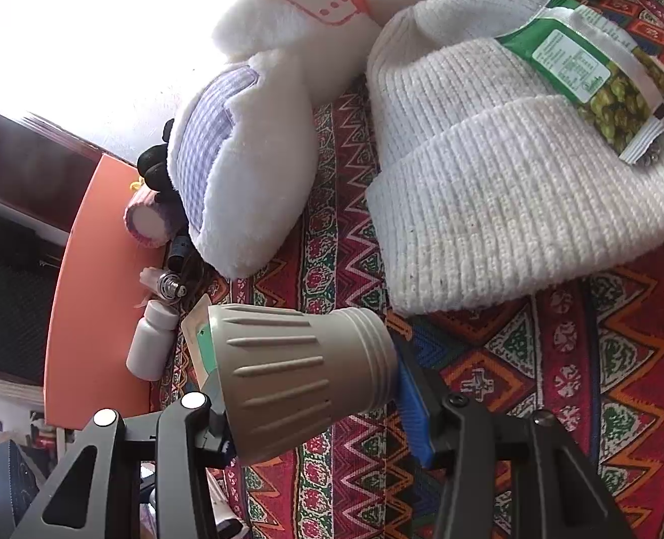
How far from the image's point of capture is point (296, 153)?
0.141 m

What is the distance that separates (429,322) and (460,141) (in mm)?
77

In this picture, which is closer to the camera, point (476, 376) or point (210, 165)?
point (476, 376)

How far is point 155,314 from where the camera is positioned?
25.5 cm

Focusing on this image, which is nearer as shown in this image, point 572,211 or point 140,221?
point 572,211

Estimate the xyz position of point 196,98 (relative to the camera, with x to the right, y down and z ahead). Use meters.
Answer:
(-0.082, -0.104, 0.154)

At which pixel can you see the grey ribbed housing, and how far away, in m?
(296, 379), 0.087 m

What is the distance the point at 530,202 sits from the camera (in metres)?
0.083

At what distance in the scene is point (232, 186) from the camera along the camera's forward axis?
0.477 feet

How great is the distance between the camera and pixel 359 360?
98 millimetres

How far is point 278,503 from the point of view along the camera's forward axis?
14.3cm

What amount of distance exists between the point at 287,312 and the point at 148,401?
0.291 meters

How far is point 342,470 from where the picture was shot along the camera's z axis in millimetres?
128

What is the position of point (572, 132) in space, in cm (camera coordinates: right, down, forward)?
(8.6, -4.7, 7.7)

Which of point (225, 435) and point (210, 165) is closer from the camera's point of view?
point (225, 435)

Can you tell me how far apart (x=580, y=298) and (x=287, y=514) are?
0.184m

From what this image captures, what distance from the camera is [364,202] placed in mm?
175

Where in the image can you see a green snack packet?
(598, 77)

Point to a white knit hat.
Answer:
[517,188]

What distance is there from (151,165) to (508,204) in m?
0.265
